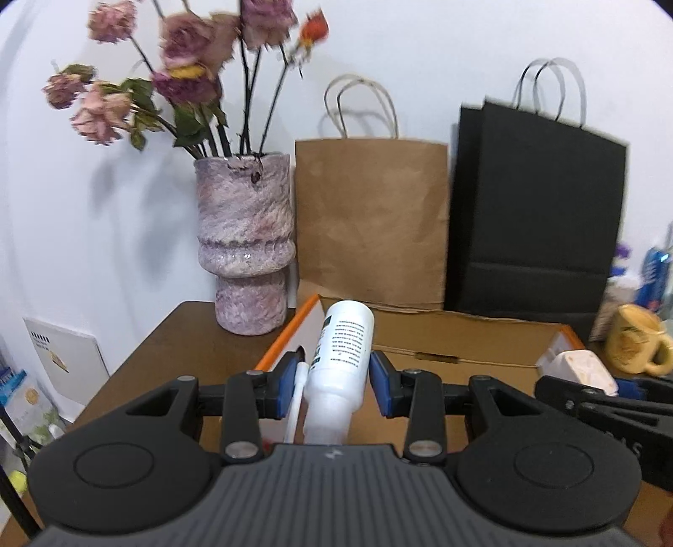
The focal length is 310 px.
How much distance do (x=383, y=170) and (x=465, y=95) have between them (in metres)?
0.185

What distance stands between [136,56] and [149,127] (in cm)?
28.1

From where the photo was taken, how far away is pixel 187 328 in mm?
434

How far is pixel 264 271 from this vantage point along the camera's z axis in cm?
38.0

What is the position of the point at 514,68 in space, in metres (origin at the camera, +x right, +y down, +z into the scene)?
(0.276, -0.326, 0.338)

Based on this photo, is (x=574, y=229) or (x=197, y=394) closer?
(x=197, y=394)

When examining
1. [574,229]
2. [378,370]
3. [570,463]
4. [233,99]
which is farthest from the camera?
[233,99]

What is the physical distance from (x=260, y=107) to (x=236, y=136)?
2.28 inches

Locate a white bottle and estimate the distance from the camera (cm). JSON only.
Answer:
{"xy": [340, 358], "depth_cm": 12.8}

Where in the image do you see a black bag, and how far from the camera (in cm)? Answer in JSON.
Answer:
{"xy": [534, 210], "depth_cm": 32.3}

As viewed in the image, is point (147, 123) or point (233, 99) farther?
point (233, 99)

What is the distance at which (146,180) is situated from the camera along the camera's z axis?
468mm

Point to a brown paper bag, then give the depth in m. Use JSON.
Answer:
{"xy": [370, 219], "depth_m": 0.396}

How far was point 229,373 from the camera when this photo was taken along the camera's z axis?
0.348 m

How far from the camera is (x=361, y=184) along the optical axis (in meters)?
0.388

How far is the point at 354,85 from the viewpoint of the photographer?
38.5 centimetres

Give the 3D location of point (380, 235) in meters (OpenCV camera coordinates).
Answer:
(0.060, -0.059, 0.399)

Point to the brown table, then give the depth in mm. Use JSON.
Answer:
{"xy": [176, 349], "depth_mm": 382}

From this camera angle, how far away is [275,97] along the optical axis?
0.378 m

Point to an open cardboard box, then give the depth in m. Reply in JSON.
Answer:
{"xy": [462, 336], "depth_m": 0.364}

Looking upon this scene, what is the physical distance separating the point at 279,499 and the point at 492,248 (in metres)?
0.371

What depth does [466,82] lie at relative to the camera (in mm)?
362
